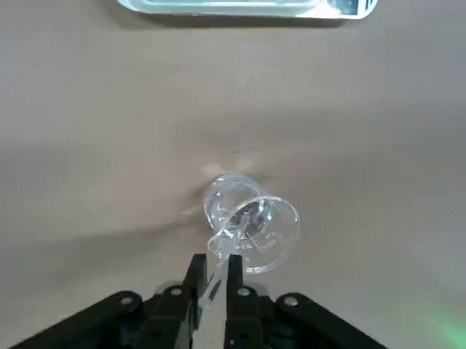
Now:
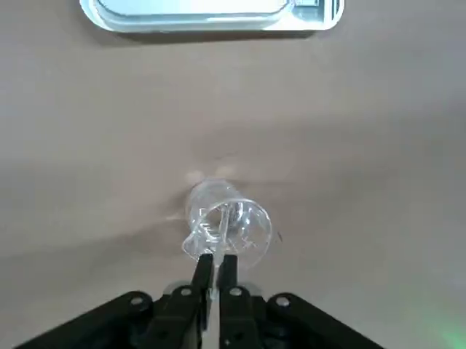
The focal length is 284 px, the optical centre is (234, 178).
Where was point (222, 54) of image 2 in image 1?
[248, 42]
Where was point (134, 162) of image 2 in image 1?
[151, 154]
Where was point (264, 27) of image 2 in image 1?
[297, 14]
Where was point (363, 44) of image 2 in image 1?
[393, 37]
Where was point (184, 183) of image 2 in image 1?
[201, 177]
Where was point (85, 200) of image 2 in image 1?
[99, 192]
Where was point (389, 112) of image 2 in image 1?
[412, 109]
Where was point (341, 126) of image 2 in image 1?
[364, 123]
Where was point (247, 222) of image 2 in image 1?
[269, 218]
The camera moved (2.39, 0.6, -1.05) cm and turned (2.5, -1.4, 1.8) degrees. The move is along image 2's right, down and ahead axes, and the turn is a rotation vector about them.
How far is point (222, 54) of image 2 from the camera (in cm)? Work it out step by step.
Match in image 1: (248, 42)
Lens distortion: small
With the camera's turn undone = (248, 42) rotated by (-2.5, 1.4, -1.8) degrees = (251, 56)
Parallax in x = 251 - 222 = 29 px
Pixels from centre = 251 - 234 = 17 px
Depth = (focal length · move right - pixels from centre · move ahead) / parallax = (284 · 2.39 - 17 · (-1.05)) / 29 = (678.76 - (-17.85)) / 29 = 696.61 / 29 = 24.0 cm
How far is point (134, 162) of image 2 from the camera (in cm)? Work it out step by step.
Match in image 1: (151, 154)
Lens distortion: small
With the camera's turn undone = (151, 154) rotated by (-2.5, 1.4, -1.8) degrees = (158, 169)
Parallax in x = 158 - 134 = 24 px
Pixels from centre = 158 - 234 = -76 px
Depth = (focal length · move right - pixels from centre · move ahead) / parallax = (284 · 2.39 - (-76) · (-1.05)) / 24 = (678.76 - 79.8) / 24 = 598.96 / 24 = 25.0 cm
